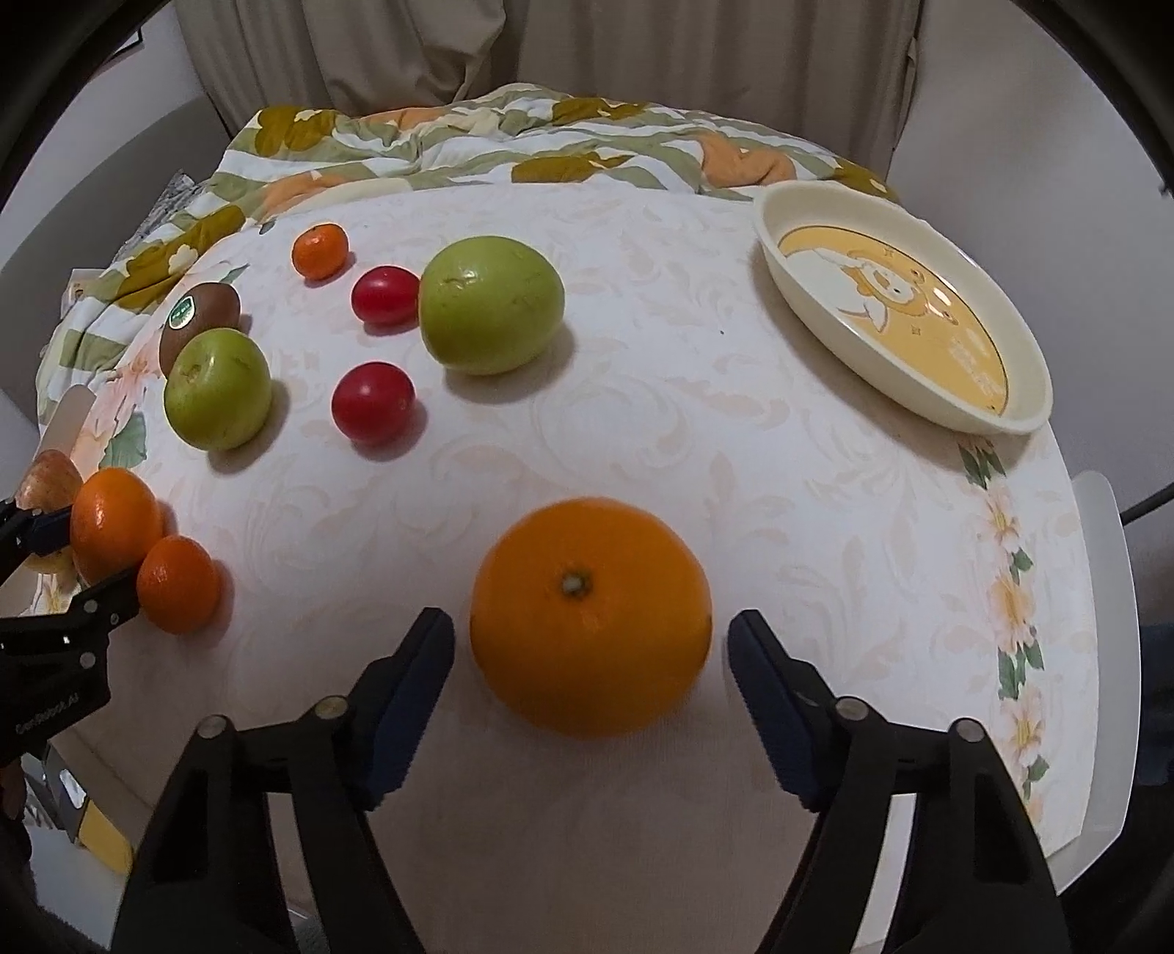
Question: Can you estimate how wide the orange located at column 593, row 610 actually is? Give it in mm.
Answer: roughly 54 mm

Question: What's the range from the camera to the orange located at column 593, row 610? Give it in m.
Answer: roughly 0.086 m

